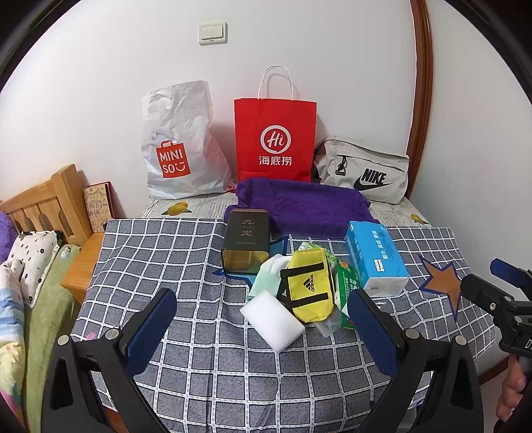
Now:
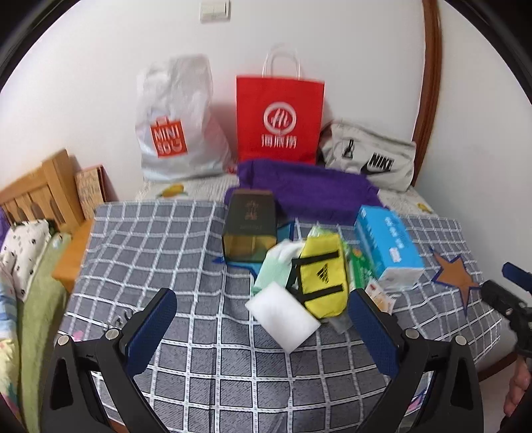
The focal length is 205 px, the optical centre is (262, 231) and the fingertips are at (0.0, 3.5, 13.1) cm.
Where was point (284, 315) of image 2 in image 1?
[274, 320]
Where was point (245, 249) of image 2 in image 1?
[242, 262]
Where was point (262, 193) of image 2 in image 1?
[258, 211]
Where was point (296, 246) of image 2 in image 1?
[286, 260]
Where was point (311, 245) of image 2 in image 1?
[298, 258]
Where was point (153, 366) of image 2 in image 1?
[158, 363]
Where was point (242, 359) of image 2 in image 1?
[236, 357]
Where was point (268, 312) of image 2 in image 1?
[260, 317]
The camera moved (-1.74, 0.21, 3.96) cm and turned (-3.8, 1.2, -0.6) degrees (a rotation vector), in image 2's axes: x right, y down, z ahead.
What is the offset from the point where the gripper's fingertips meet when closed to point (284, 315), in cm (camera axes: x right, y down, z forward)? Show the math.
In image 1: (274, 320)
Lens distortion: too large to triangulate
Estimated depth: about 21.8 cm
Right of the camera: about 2.5 cm
Down from the camera: about 9.6 cm
From the fingertips = (right, down, depth) - fingertips = (2.5, 9.6, 21.8) - (0.0, 3.5, 13.1) = (2.5, 6.1, 8.7) cm
Between the fingers? no
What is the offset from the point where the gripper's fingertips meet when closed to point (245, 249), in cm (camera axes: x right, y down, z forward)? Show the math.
In image 1: (242, 262)
Lens distortion: small
With the camera's turn undone = (242, 262) rotated by (3.8, -1.2, 0.6) degrees = (238, 248)
Disparity in x = 238 - 245 = -7 px, too small to triangulate
Estimated depth: about 30.6 cm
Right of the camera = (x - centre x) * depth / focal length = (245 - 262) * 30.6 / 205 = -2.5 cm
Down from the camera = (y - centre y) * depth / focal length = (249 - 231) * 30.6 / 205 = 2.7 cm
From the fingertips = (right, down, depth) - fingertips = (-2.5, 2.7, 30.6) - (0.0, 3.5, 13.1) = (-2.5, -0.8, 17.5) cm
Between the fingers? no
